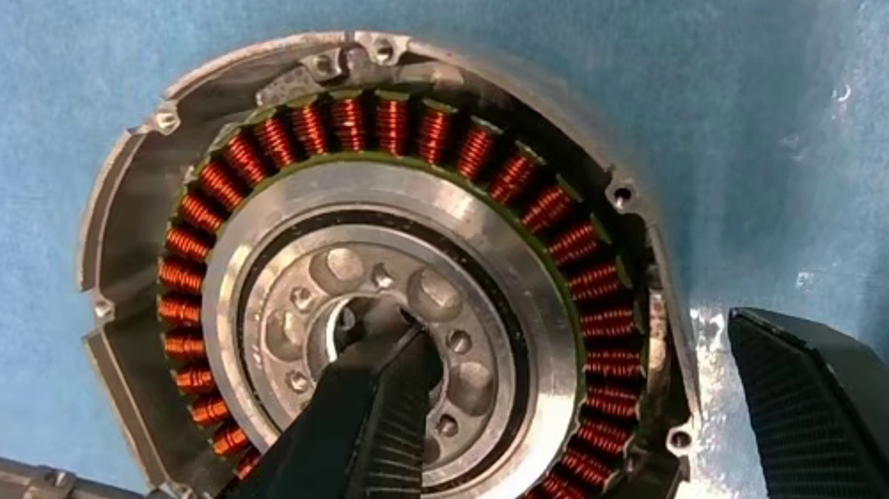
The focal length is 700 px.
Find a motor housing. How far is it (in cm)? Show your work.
Location: (476, 386)
Endpoints: (118, 142), (686, 478)
Size in pixels = √((686 − 118)² + (478 − 142)²) = 660 px
True size ≈ 9.6 cm
Distance = focal length × true size / size in pixels = 700 × 9.6 / 660 = 10.2 cm
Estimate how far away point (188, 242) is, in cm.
10.9
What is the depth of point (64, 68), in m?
0.135
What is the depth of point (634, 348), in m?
0.099
